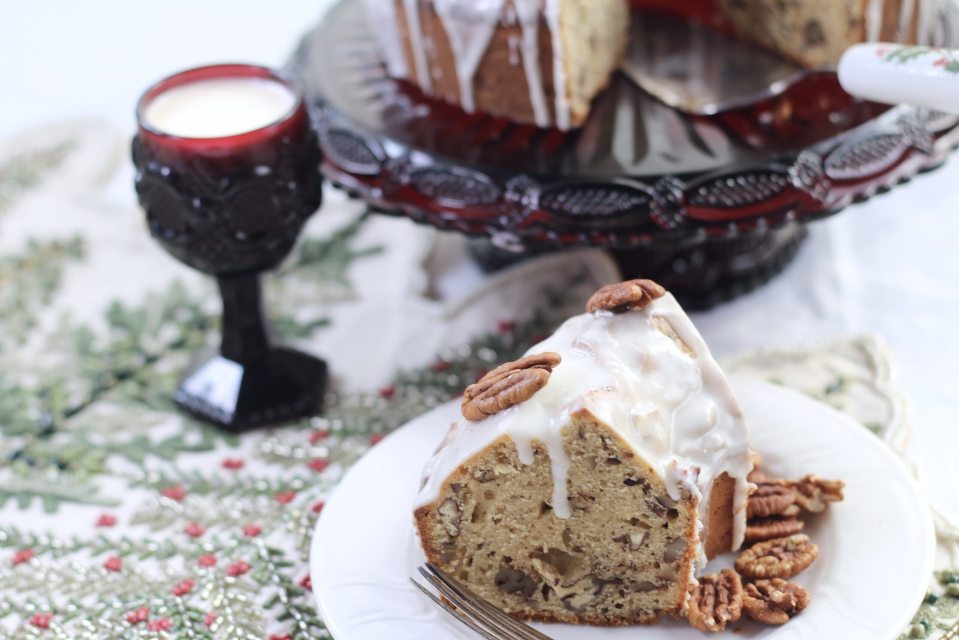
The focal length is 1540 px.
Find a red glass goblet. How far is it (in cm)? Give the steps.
Location: (233, 223)
Edges: (216, 67), (259, 424)
Size in the image = sqrt((259 - 216)^2 + (424 - 67)^2) = 360 px
Real size ≈ 12.3 cm
Depth = focal length * real size / size in the image = 1540 * 12.3 / 360 = 52.6 cm
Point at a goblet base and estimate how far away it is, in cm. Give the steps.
Location: (254, 390)
Edges: (174, 397), (325, 382)
Size in the image = sqrt((325 - 174)^2 + (397 - 382)^2) = 152 px
Real size ≈ 5.5 cm
Depth = focal length * real size / size in the image = 1540 * 5.5 / 152 = 55.7 cm
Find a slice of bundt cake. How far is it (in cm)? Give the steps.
Location: (593, 467)
Edges: (480, 594), (705, 343)
Size in the image = sqrt((705 - 480)^2 + (594 - 343)^2) = 337 px
Real size ≈ 9.5 cm
Depth = focal length * real size / size in the image = 1540 * 9.5 / 337 = 43.4 cm
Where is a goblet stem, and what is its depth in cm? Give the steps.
Location: (244, 318)
Edges: (239, 275), (248, 363)
Size in the image = sqrt((248 - 239)^2 + (363 - 275)^2) = 88 px
Real size ≈ 3.2 cm
Depth = focal length * real size / size in the image = 1540 * 3.2 / 88 = 56.0 cm
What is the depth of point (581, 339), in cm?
43.9
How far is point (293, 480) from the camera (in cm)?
52.3
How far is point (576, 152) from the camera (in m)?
0.537
